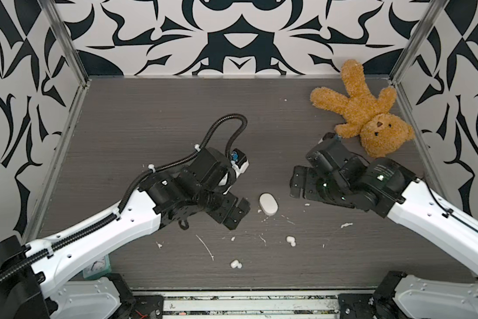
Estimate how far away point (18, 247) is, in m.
0.42
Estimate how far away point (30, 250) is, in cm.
42.6
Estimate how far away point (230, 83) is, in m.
1.25
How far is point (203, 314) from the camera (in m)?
0.76
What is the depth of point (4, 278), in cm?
38.6
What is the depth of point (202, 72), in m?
1.27
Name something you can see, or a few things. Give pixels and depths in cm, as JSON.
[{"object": "aluminium mounting rail", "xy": [212, 310], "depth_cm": 76.5}]
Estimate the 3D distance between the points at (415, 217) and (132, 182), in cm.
43.2
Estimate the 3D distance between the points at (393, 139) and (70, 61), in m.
1.11
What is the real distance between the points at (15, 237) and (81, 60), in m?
0.90
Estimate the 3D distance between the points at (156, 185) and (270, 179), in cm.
50.5
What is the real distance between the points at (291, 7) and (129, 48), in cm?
58.0
